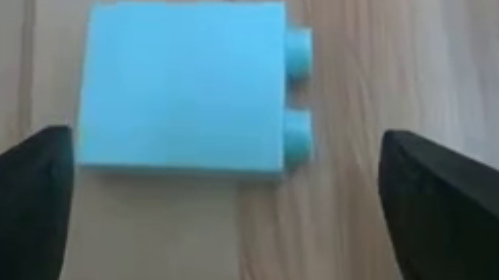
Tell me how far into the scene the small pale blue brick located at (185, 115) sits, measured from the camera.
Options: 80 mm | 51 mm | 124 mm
124 mm

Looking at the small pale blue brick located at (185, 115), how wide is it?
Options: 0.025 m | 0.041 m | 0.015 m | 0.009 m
0.041 m

